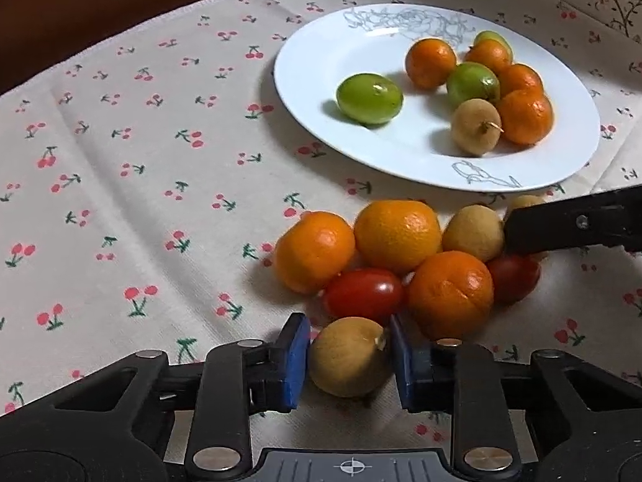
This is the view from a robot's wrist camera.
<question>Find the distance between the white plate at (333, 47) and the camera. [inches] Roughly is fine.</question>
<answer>The camera is 12 inches from the white plate at (333, 47).</answer>
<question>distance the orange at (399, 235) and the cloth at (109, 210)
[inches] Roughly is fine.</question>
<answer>Around 5 inches.</answer>
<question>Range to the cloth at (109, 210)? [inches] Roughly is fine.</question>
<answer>It's roughly 8 inches from the lens.</answer>
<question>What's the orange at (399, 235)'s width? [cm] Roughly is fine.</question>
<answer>Best guess: 3 centimeters.</answer>
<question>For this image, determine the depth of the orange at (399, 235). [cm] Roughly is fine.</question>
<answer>I'd say 17 centimeters.</answer>
